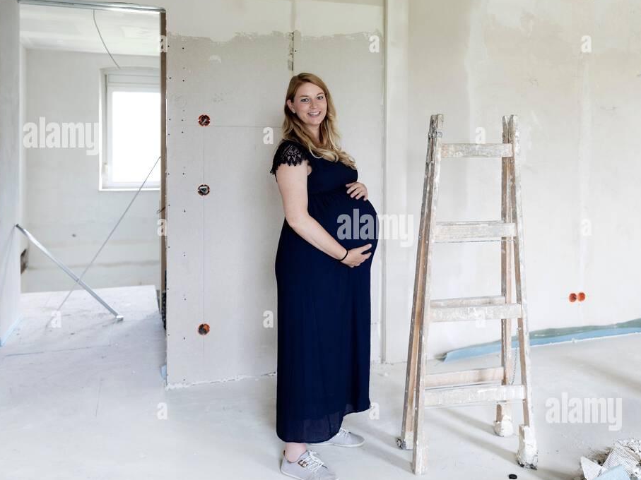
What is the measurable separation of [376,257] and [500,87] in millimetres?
1279

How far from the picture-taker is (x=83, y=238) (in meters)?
7.79

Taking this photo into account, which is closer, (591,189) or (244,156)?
(244,156)

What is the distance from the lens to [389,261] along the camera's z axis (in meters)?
3.71

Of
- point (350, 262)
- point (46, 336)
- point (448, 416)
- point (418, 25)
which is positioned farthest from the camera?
point (46, 336)

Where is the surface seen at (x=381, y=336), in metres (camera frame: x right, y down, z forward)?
(0.36, 0.56, 3.74)

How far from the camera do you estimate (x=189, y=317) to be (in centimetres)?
345

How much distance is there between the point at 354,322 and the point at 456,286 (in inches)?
60.4

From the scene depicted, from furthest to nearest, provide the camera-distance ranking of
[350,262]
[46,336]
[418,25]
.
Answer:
[46,336], [418,25], [350,262]

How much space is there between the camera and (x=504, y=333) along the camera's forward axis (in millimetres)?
2680

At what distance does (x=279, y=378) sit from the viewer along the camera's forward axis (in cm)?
245

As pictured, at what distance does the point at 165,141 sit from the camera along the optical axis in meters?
3.41

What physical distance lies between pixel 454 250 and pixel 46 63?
561 cm

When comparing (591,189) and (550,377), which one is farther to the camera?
(591,189)

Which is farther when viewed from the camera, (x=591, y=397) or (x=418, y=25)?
(x=418, y=25)

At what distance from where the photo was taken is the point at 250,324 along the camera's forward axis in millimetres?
3539

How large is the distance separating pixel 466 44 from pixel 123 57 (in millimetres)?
5038

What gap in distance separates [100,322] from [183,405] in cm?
191

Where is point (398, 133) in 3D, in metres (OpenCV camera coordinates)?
(0.44, -0.59, 3.67)

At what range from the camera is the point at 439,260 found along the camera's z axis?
383 centimetres

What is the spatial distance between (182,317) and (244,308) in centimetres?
32

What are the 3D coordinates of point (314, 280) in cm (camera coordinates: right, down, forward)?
(-2, 15, 239)

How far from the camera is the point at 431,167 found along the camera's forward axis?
7.99ft
